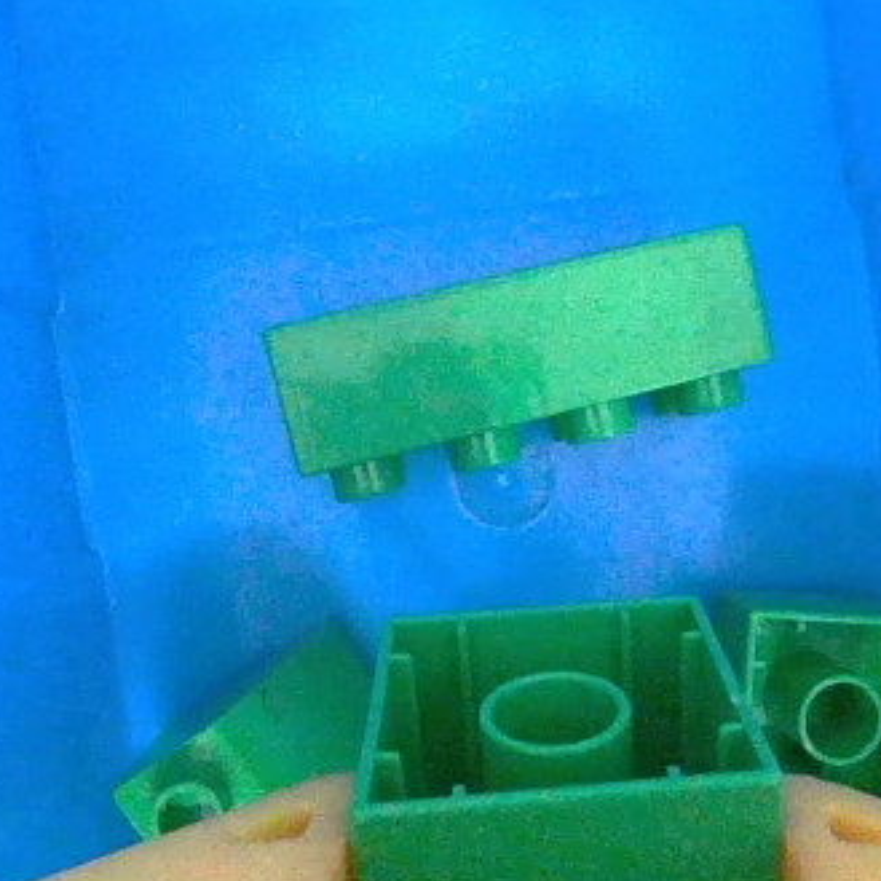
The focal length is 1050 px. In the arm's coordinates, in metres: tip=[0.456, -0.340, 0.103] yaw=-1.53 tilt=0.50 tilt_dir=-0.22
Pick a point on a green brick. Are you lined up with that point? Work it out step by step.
Green brick: pixel (563, 871)
Where the gripper would land: (566, 836)
Offset right in the image ≈ -0.002 m
Offset up in the image ≈ 0.003 m
Image right, in the arm's axes = (cos(yaw), sin(yaw)) = (cos(-1.53), sin(-1.53)) = (0.041, -0.999)
Image up, in the arm's axes = (-sin(yaw), cos(yaw)) = (0.999, 0.041)
Move = offset right * image right + offset up * image up = -0.002 * (0.041, -0.999) + 0.003 * (0.999, 0.041) = (0.003, 0.002) m
Target = tip + move = (0.456, -0.340) + (0.003, 0.002) = (0.459, -0.338) m
Distance to move = sqrt(0.003^2 + 0.002^2) = 0.004 m
Lined up (within 0.02 m)? 0.004 < 0.02, so yes
